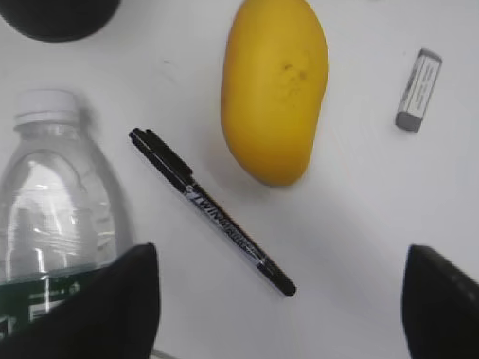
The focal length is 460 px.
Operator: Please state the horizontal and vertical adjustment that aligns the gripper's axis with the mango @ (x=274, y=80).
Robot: 1 millimetre to the left / 23 millimetres up
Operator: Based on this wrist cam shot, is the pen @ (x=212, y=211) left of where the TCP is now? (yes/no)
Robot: yes
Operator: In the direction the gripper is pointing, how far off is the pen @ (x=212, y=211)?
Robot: 148 millimetres
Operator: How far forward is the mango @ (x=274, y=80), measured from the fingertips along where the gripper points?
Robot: 147 millimetres
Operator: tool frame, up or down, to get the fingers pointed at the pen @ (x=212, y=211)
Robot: down
